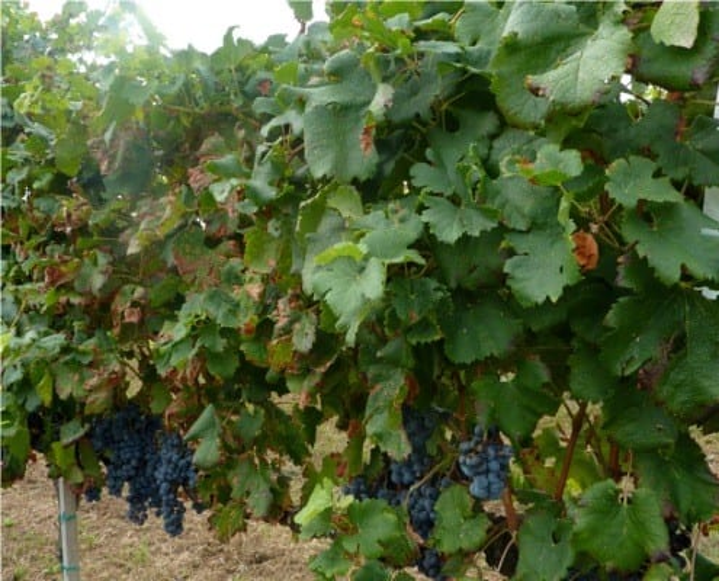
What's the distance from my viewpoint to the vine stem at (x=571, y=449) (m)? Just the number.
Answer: 1.64
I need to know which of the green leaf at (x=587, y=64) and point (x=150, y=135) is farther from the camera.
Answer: point (x=150, y=135)
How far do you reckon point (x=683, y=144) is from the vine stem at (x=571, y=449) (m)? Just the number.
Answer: 0.42
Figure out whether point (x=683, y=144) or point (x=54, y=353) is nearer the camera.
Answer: point (x=683, y=144)
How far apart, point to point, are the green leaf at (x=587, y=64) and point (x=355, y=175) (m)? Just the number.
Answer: 0.33
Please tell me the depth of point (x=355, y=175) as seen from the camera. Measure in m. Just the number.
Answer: 1.56
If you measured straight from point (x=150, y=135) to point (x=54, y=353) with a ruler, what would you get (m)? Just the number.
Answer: 0.46
